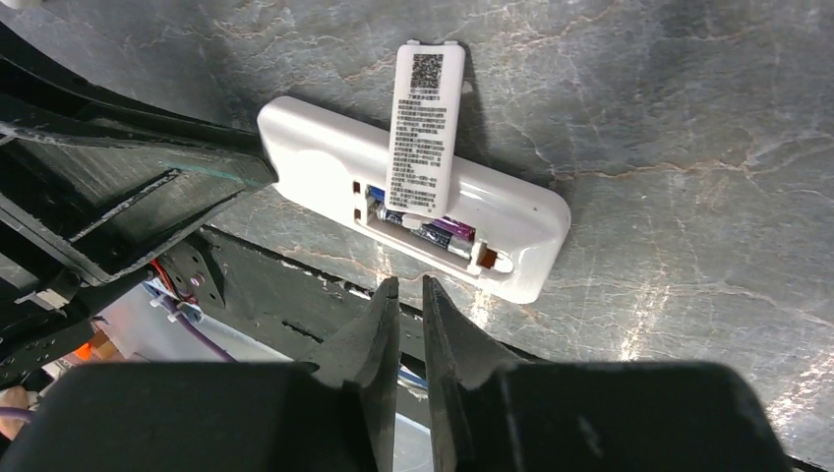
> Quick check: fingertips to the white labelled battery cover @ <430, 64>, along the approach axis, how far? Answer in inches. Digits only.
1.9
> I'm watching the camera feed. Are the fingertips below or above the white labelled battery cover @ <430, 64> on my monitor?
Below.
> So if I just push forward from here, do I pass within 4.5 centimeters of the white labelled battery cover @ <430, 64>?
No.
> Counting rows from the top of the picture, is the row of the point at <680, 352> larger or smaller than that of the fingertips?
Larger.
